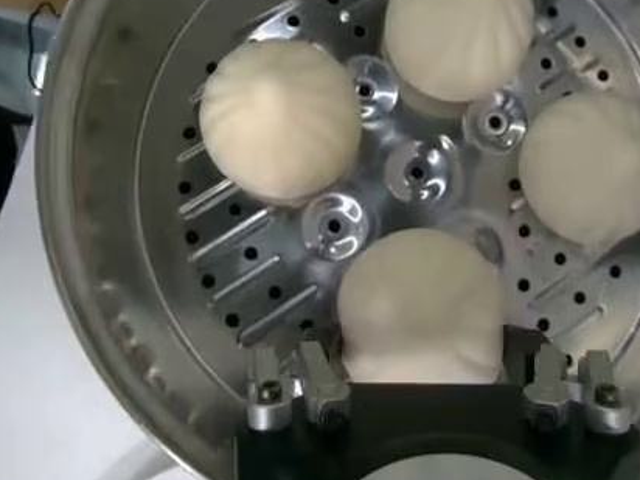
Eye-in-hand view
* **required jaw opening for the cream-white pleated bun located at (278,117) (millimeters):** 72
